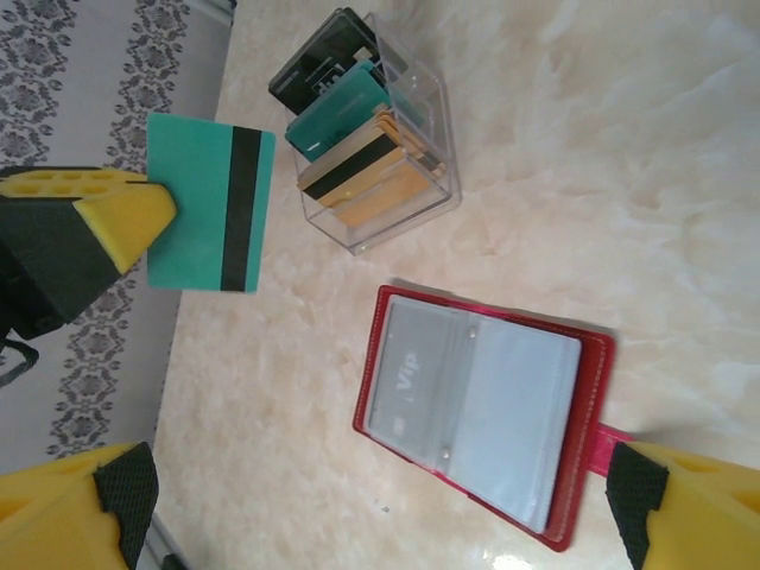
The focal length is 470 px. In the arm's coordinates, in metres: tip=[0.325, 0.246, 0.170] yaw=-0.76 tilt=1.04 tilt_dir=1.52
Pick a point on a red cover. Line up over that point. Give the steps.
Red cover: pixel (597, 344)
Going straight down, the gripper lands at: (658, 437)
Gap right in the image ≈ -0.019 m
Gap up in the image ≈ 0.042 m
Image right, in the arm's axes = (cos(yaw), sin(yaw)) = (cos(-0.76), sin(-0.76)) = (0.725, -0.689)
Image up, in the arm's axes = (-sin(yaw), cos(yaw)) = (0.689, 0.725)
Move = gap right × image right + gap up × image up = -0.019 × (0.725, -0.689) + 0.042 × (0.689, 0.725) = (0.015, 0.044) m
Target = tip + move = (0.325, 0.246) + (0.015, 0.044) = (0.340, 0.290) m
Distance to move = √(0.015² + 0.044²) = 0.046 m
Lined up before moving (within 0.02 m)? 0.046 ≥ 0.02, so no
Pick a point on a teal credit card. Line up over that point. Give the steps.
Teal credit card: pixel (347, 106)
Going straight down, the gripper lands at: (658, 437)
Gap right in the image ≈ -0.135 m
Gap up in the image ≈ 0.204 m
Image right, in the arm's axes = (cos(yaw), sin(yaw)) = (cos(-0.76), sin(-0.76)) = (0.725, -0.689)
Image up, in the arm's axes = (-sin(yaw), cos(yaw)) = (0.689, 0.725)
Move = gap right × image right + gap up × image up = -0.135 × (0.725, -0.689) + 0.204 × (0.689, 0.725) = (0.043, 0.241) m
Target = tip + move = (0.325, 0.246) + (0.043, 0.241) = (0.368, 0.487) m
Distance to move = √(0.043² + 0.241²) = 0.245 m
Lined up before moving (within 0.02 m)? 0.245 ≥ 0.02, so no
